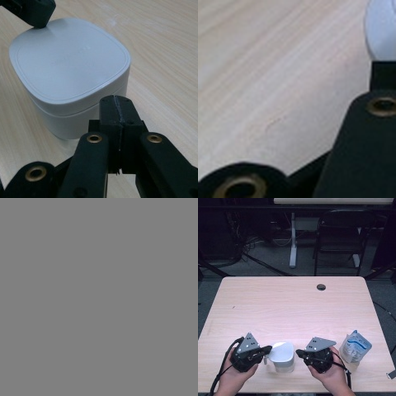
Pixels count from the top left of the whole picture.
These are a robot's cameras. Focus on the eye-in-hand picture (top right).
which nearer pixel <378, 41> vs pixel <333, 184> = pixel <333, 184>
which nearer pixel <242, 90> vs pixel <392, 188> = pixel <392, 188>
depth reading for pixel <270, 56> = 25.8 centimeters
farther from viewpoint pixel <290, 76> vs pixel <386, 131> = pixel <290, 76>
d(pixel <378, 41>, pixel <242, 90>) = 14.6 centimeters
